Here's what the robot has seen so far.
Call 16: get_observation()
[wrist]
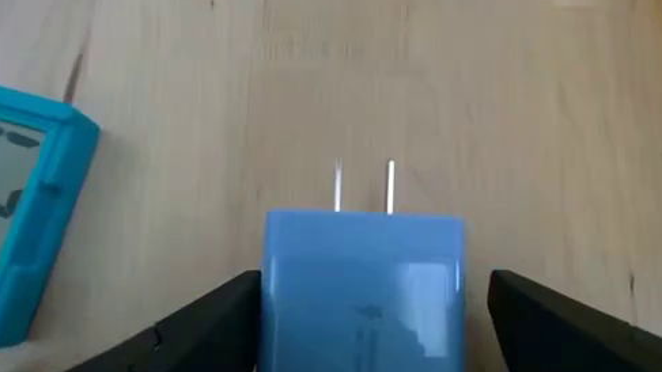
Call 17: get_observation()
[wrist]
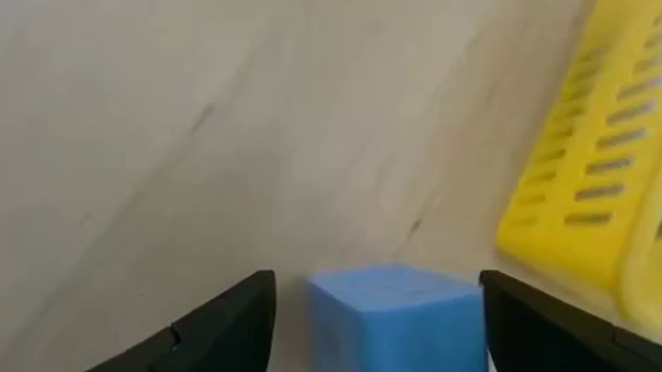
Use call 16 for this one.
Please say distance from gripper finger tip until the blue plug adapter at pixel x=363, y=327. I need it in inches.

0.7 in.

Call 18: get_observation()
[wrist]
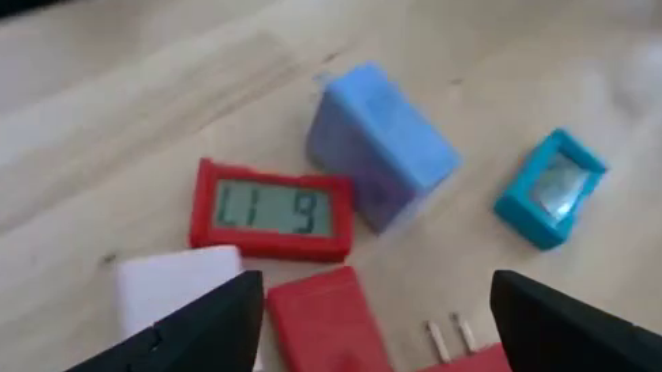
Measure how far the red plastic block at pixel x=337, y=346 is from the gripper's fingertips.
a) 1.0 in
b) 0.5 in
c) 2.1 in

c)

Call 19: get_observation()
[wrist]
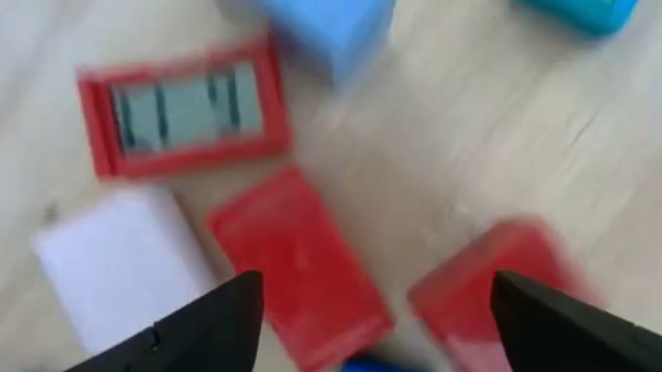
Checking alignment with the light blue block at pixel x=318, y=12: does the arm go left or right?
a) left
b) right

a)

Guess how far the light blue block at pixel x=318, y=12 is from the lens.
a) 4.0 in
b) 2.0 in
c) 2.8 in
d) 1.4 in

a)

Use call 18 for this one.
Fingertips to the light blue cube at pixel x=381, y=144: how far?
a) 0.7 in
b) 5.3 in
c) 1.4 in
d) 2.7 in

d)

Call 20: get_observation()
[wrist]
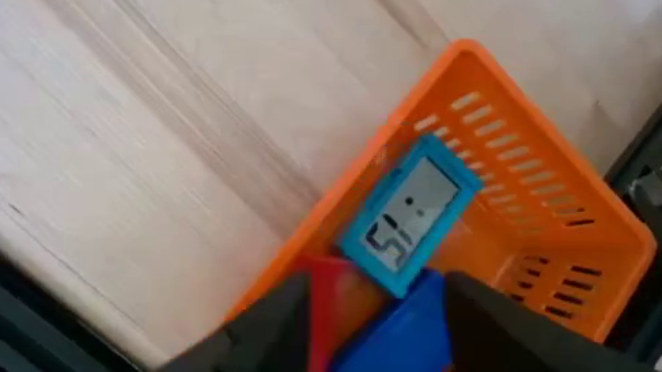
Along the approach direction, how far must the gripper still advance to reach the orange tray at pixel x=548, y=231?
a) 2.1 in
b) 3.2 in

b)

